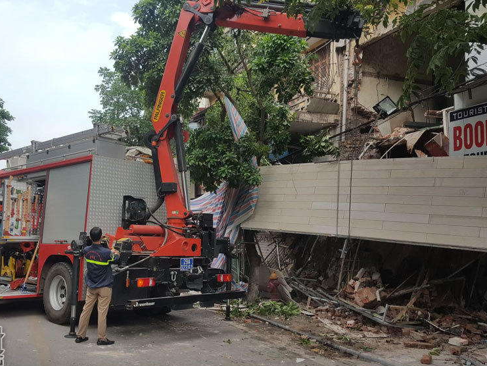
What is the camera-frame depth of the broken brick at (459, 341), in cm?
687.1
